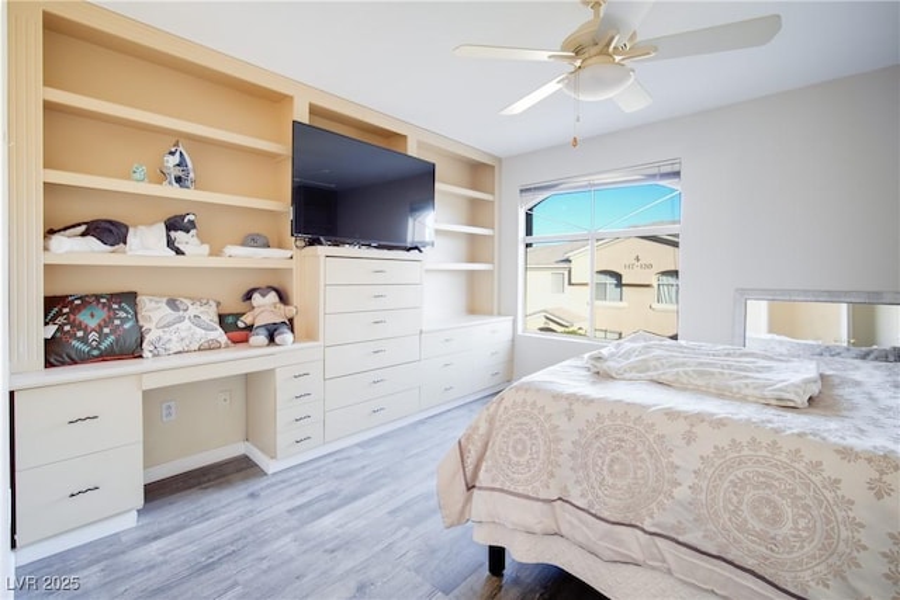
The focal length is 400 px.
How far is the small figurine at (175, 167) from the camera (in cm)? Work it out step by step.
Endpoints: (177, 139), (177, 188)
Physical size ≈ 27.5 cm
Size in pixels = 188 − 139 = 49 px
Depth = focal length × physical size / size in pixels = 400 × 27.5 / 49 = 224.5 cm
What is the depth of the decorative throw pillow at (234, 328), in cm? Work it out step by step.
Endpoints: (221, 328), (250, 328)
Physical size ≈ 18.3 cm
Size in pixels = 250 − 221 = 29 px
Depth = focal length × physical size / size in pixels = 400 × 18.3 / 29 = 252.4 cm
